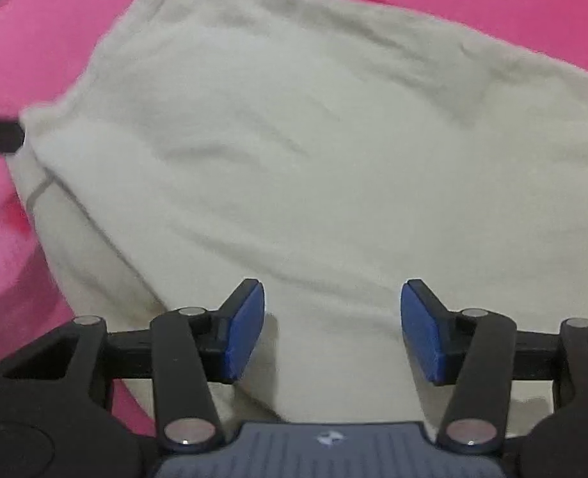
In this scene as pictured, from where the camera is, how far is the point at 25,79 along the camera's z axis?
35.2 cm

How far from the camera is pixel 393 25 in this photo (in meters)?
0.227

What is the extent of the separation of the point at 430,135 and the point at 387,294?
0.078 metres

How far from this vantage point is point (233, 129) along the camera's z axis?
8.63 inches

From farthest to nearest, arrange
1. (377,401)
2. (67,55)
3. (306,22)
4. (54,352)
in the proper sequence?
1. (67,55)
2. (306,22)
3. (377,401)
4. (54,352)

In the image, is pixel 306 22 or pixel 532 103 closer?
pixel 532 103

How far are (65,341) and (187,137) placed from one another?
0.152m

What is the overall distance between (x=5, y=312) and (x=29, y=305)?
0.80 inches

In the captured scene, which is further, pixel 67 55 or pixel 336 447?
pixel 67 55

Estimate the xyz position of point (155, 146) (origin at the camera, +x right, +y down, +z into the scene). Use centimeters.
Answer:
(-7.0, -4.5, 22.8)

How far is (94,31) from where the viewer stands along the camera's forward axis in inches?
14.10

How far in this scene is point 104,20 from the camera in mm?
362

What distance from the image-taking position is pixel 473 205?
0.174 metres

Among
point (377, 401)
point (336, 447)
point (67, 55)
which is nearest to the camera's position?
point (336, 447)

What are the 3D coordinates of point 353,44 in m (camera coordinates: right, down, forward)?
(0.030, -0.101, 0.231)

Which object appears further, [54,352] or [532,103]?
[532,103]

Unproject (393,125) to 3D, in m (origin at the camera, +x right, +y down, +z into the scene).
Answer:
(0.044, -0.050, 0.202)

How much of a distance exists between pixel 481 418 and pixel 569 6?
288 mm

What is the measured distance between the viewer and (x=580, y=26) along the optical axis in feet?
0.750

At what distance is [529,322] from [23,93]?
0.392 m

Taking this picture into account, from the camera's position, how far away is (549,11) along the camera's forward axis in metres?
0.241

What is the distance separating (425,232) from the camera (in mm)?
174

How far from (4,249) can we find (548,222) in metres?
0.290
